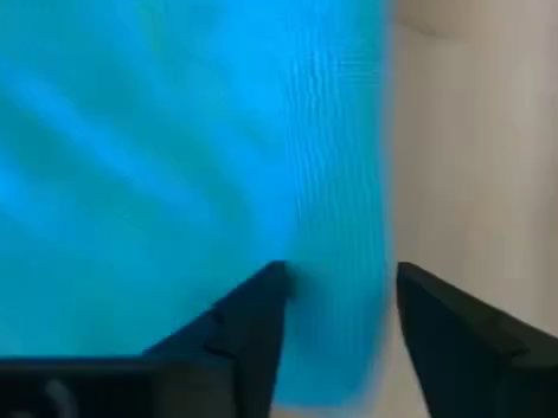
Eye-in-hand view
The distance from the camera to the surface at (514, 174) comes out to 16.3 cm.
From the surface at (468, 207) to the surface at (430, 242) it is 2.3 cm.
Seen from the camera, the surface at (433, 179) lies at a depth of 15.3 cm.
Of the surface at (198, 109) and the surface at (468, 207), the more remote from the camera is the surface at (468, 207).
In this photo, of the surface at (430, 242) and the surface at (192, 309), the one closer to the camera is the surface at (192, 309).
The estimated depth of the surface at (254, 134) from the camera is 12.6 cm.
